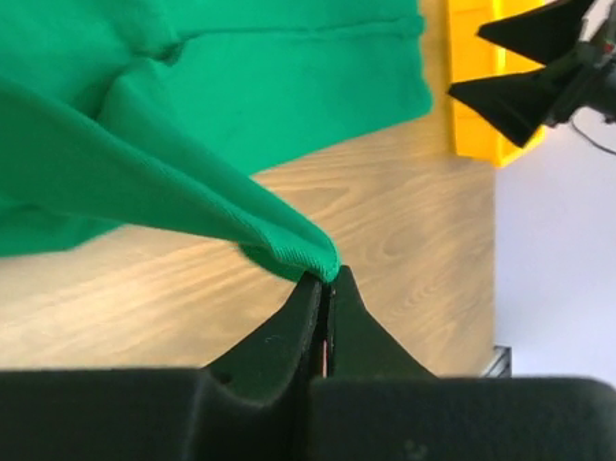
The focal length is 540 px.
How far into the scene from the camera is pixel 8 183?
22.1 cm

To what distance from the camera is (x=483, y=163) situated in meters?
0.77

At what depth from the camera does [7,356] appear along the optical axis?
0.25 m

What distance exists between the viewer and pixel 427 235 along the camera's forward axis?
62.1 centimetres

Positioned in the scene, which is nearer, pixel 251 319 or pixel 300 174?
pixel 251 319

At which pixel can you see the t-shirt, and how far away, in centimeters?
(115,52), 27.1 centimeters

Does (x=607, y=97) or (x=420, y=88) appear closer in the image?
(x=607, y=97)

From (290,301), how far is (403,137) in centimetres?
46.3

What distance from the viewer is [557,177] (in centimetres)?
80.2

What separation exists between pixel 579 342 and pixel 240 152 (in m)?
0.73

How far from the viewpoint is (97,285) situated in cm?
28.1

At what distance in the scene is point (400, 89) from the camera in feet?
1.71

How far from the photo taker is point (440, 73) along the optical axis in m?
0.62

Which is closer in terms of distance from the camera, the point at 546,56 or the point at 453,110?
the point at 546,56

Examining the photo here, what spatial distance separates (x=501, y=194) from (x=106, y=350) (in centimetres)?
70.9

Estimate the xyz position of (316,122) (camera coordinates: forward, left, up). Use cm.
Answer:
(41.8, -0.7, 8.5)

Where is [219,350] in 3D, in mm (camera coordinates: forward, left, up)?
(356, 57, -78)

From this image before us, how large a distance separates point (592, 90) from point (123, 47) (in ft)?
1.11
